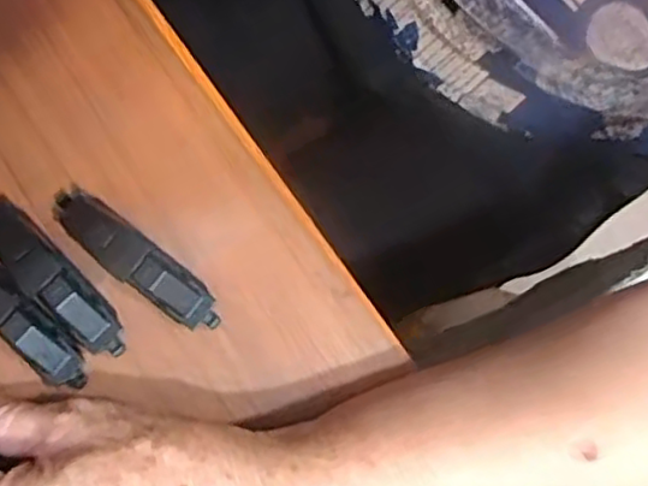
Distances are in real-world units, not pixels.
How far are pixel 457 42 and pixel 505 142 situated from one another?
73 mm

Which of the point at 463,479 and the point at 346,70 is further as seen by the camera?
the point at 346,70

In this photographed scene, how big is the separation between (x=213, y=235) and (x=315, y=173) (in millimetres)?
120

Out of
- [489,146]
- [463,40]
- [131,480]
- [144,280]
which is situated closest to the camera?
[131,480]

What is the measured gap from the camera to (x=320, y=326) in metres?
0.325

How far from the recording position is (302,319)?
325mm

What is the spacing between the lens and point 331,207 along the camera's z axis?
1.416 ft

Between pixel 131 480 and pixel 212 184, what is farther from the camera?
pixel 212 184

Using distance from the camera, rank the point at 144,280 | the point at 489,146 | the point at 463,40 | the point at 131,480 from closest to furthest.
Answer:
1. the point at 131,480
2. the point at 144,280
3. the point at 463,40
4. the point at 489,146

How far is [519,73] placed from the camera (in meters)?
0.380

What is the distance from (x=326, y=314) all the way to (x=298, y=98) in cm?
15.9

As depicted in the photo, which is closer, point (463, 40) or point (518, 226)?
point (463, 40)

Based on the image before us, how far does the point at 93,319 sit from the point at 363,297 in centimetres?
11.1

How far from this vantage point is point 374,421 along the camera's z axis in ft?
0.919

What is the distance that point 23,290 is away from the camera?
0.299 meters

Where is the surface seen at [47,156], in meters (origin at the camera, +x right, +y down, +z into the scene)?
(-0.119, -0.037, 0.323)

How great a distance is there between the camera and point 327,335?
324 millimetres

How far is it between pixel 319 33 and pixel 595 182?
0.184m

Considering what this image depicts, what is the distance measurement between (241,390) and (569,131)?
225 millimetres

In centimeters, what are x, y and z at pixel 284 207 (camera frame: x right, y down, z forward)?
(-1.8, -1.6, 33.1)

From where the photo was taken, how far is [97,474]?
0.261 m

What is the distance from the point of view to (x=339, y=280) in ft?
1.072

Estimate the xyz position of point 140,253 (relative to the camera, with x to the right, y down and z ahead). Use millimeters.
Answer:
(-73, 4, 302)
